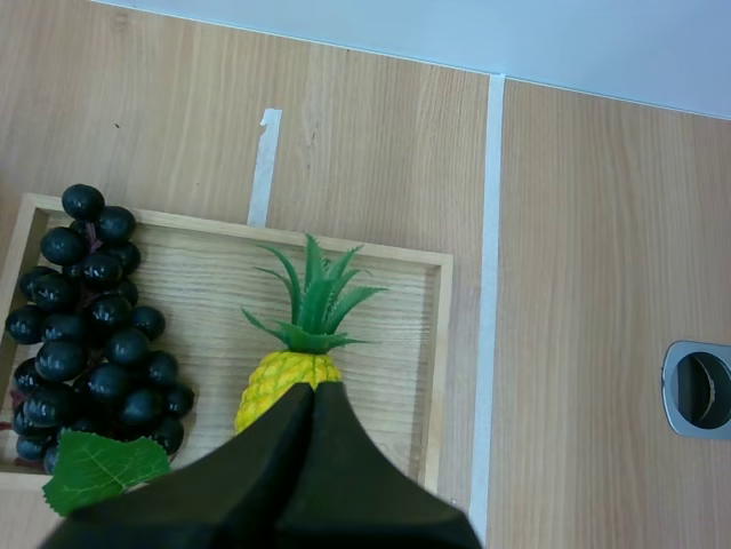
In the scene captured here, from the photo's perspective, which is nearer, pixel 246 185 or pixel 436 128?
pixel 246 185

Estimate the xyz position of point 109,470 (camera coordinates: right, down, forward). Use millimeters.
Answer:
(-128, 95, 216)

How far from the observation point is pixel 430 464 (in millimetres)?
265

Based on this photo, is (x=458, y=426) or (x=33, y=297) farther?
(x=458, y=426)

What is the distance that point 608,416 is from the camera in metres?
0.311

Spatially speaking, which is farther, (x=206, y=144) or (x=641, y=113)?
(x=641, y=113)

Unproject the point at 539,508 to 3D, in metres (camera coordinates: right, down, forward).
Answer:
(0.115, 0.154, 0.295)

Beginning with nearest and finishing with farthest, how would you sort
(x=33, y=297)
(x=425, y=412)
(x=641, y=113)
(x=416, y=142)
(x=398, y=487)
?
(x=398, y=487), (x=33, y=297), (x=425, y=412), (x=416, y=142), (x=641, y=113)

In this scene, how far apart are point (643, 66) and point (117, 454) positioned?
1.359 ft

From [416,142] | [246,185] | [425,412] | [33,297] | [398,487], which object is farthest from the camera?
[416,142]

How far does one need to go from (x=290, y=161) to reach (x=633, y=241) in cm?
26.4

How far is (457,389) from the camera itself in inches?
11.78

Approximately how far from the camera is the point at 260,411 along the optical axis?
0.716 feet

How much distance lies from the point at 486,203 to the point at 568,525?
0.229 meters

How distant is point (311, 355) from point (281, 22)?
236mm

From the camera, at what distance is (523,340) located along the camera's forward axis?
12.26 inches

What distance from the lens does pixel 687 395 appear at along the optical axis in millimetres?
322

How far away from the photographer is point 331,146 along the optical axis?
315mm

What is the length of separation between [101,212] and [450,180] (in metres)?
0.226

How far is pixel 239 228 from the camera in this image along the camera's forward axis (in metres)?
0.271

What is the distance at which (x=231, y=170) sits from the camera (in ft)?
0.990

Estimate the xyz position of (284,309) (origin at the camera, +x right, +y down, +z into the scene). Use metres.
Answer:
(-0.053, 0.019, 0.283)

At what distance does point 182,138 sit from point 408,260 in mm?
175
